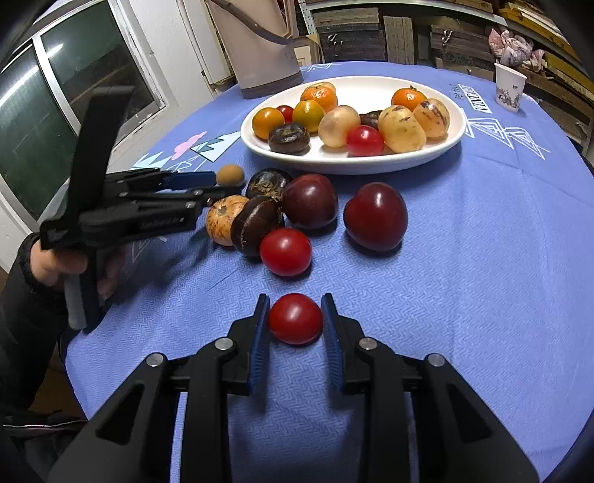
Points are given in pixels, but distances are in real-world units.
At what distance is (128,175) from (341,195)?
0.20 m

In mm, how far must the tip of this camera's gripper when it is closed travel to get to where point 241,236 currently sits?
54

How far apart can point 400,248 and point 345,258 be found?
37 millimetres

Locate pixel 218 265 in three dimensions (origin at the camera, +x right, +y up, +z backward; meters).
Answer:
(-0.058, -0.016, -0.169)

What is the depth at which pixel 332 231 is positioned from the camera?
6.35 inches

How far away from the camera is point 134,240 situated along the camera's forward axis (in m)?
0.12

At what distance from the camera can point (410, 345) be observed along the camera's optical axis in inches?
4.01

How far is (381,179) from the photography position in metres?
0.18

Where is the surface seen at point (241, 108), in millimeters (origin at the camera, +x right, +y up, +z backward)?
(-111, 290, -414)

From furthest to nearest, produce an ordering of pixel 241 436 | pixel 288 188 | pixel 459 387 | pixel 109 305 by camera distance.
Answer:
pixel 109 305 > pixel 288 188 > pixel 241 436 > pixel 459 387

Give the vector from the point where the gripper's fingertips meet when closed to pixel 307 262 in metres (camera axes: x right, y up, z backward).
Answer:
(0.007, 0.026, -0.005)

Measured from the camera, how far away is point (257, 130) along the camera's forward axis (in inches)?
8.96

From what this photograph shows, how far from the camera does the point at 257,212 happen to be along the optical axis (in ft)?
0.46

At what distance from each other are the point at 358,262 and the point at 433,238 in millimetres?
57

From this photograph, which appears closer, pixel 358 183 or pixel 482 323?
pixel 482 323

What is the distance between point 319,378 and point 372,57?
1501 mm

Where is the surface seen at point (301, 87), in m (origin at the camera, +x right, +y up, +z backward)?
(0.013, 0.245, -0.293)

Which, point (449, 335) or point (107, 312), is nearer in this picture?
point (449, 335)

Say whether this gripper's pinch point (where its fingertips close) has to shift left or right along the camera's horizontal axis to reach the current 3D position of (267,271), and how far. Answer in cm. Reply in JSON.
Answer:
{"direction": "left", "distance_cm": 1.9}

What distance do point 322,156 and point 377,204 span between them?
0.347ft

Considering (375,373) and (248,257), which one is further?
(248,257)

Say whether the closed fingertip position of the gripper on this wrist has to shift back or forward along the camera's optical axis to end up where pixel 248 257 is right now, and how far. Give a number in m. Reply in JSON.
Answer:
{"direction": "forward", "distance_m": 0.036}

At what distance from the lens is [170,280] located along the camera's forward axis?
17.3cm

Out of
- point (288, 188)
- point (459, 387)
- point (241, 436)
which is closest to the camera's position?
point (459, 387)

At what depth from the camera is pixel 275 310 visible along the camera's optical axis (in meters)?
0.11

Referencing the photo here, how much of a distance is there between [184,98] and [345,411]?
5.381 feet

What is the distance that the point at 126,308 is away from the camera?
16.7cm
